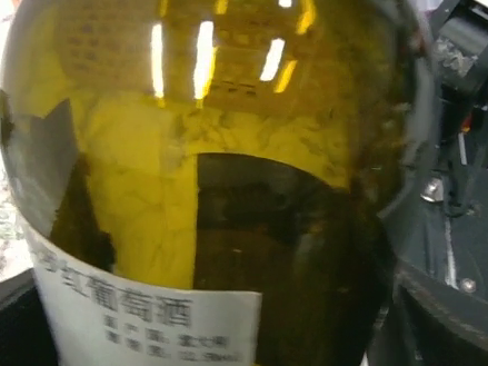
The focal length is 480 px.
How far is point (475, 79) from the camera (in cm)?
39.7
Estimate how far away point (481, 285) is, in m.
0.411
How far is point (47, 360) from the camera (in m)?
0.112
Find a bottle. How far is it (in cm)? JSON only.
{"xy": [217, 111], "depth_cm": 6.5}
